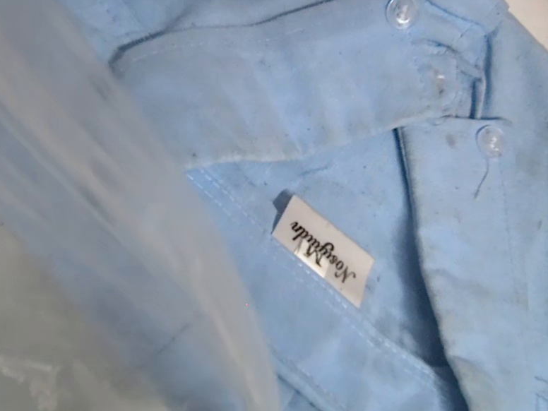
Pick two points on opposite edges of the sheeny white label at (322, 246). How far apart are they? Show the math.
Real span: about 3.5 cm
Opposite edges: (278, 210), (366, 283)
Span in pixels = sqrt((366 - 278)^2 + (283 - 210)^2) = 114 px
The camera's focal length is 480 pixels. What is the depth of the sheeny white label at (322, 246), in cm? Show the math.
Depth = focal length * real span / span in pixels = 480 * 3.5 / 114 = 14.7 cm
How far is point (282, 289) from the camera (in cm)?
14.0
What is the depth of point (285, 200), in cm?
14.7
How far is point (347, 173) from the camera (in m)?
0.156
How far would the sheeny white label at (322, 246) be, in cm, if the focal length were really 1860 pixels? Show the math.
Depth = focal length * real span / span in pixels = 1860 * 3.5 / 114 = 57.1 cm
